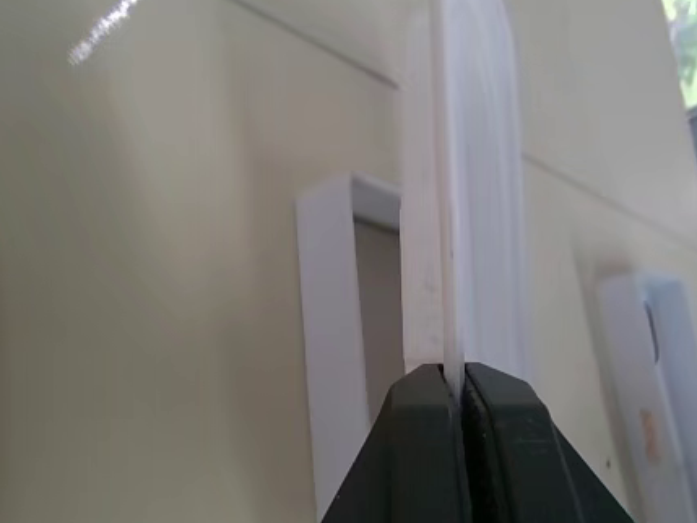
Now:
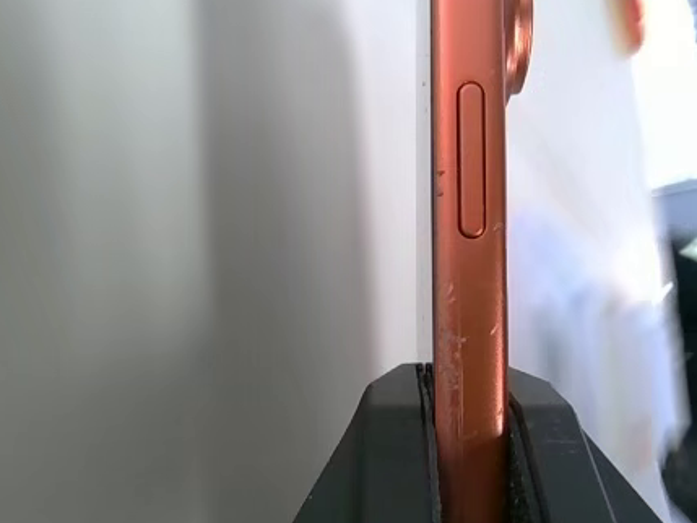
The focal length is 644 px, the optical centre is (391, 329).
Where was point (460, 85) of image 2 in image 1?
moved
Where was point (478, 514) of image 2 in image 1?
moved
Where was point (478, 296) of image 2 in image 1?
moved
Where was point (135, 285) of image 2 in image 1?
out of view
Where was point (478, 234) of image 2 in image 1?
moved
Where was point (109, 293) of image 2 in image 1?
out of view
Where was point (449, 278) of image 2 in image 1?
moved
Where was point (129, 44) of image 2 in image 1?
out of view
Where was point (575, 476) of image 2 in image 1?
on the gripper
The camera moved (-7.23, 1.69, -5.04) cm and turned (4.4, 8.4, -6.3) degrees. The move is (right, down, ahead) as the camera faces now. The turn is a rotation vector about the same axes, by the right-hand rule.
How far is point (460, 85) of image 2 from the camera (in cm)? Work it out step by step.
In image 1: it moved, so can't triangulate
Depth by eye ≈ 7.6 cm
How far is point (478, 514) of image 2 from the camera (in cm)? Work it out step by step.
In image 1: it moved, so can't triangulate
Depth by eye ≈ 7.2 cm
